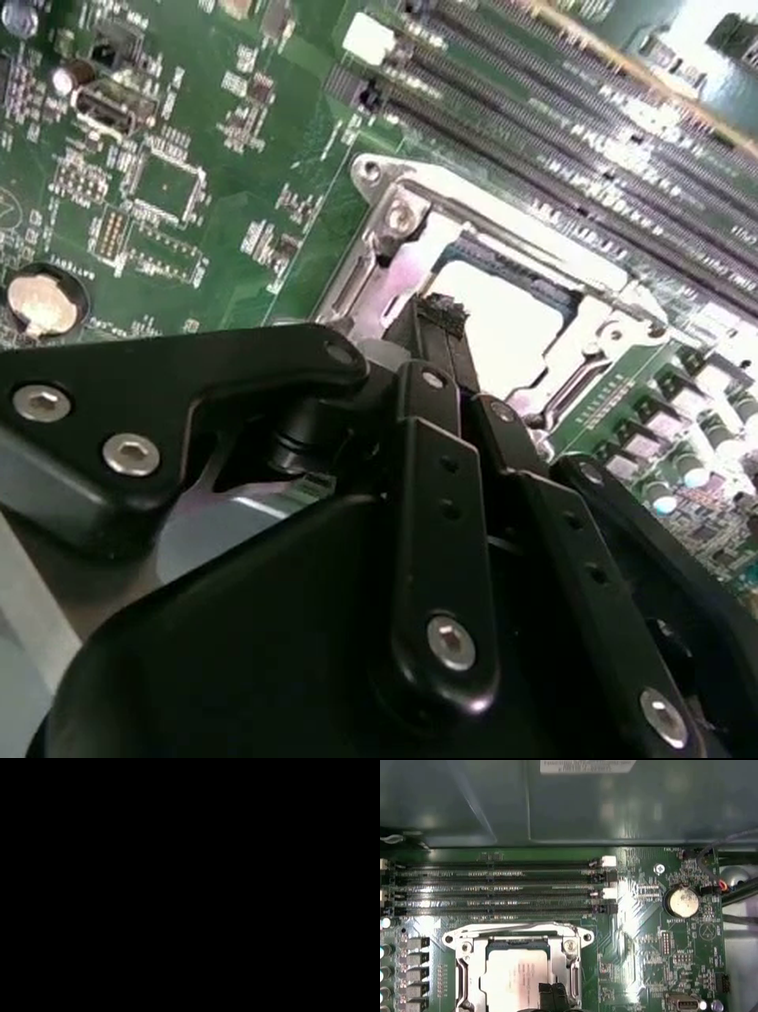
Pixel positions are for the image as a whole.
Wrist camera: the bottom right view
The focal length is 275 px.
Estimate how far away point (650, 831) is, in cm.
16.6
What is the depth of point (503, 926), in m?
0.19
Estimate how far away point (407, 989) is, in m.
0.18
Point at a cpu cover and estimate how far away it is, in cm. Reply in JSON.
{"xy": [517, 937], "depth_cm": 18.2}
